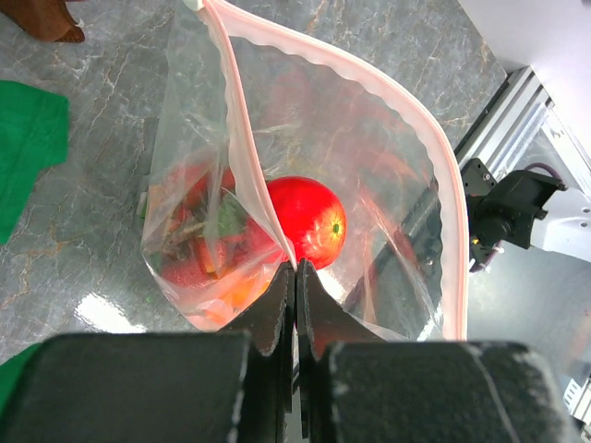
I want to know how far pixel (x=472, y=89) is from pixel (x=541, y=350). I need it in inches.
18.5 inches
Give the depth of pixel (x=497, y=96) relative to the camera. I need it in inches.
23.5 inches
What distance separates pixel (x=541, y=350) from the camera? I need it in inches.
25.1 inches
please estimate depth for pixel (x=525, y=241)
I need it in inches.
16.6 inches
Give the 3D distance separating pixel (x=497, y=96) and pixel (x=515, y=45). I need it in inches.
3.7 inches
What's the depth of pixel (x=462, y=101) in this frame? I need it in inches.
22.0 inches
